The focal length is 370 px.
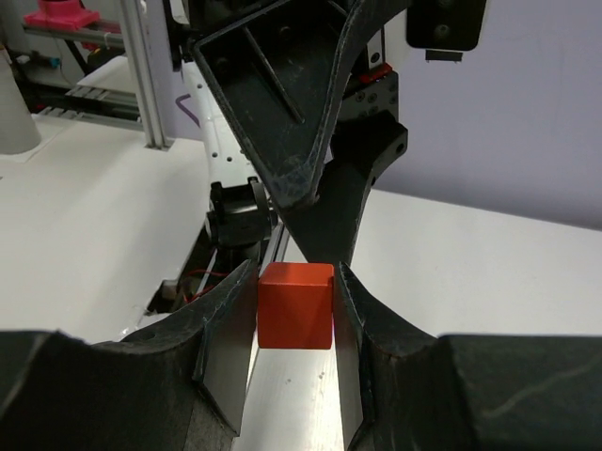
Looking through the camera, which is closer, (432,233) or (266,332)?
(266,332)

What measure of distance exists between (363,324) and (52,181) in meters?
0.745

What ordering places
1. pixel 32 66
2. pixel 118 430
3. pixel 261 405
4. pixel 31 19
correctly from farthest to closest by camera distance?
pixel 32 66, pixel 31 19, pixel 261 405, pixel 118 430

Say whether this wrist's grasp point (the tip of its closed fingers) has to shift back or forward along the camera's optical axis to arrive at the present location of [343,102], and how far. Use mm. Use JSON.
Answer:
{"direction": "forward", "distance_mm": 62}

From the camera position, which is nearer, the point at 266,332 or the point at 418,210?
the point at 266,332

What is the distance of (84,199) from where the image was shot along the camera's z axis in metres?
0.628

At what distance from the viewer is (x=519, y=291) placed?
0.584 metres

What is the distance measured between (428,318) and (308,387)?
0.204m

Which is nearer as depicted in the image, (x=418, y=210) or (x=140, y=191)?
(x=140, y=191)

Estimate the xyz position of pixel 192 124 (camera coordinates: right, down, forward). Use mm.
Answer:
(-239, -202, 753)

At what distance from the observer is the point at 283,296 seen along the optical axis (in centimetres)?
14.2

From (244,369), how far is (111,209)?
59.8 centimetres

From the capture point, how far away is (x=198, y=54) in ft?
0.483

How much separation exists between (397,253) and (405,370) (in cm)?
58.8

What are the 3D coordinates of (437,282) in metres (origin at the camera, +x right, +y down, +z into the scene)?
(0.203, 0.094, 0.580)

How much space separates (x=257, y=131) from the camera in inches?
5.66

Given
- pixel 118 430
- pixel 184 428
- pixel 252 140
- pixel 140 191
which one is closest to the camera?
pixel 118 430

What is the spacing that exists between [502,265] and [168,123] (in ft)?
2.256

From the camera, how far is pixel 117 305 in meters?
0.495

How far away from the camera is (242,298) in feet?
0.361

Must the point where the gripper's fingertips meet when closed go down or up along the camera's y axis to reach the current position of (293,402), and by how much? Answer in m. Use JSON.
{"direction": "down", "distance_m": 0.190}

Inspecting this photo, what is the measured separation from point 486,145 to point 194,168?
0.561m

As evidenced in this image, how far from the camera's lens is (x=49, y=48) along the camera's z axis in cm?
226.1

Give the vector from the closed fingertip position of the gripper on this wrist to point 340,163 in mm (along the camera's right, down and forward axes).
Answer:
(26, -57, 83)

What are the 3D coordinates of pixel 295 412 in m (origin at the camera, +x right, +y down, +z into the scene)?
(-0.015, 0.217, 0.421)

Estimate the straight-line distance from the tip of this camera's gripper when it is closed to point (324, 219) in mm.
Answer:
71

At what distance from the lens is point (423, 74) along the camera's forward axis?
621 millimetres
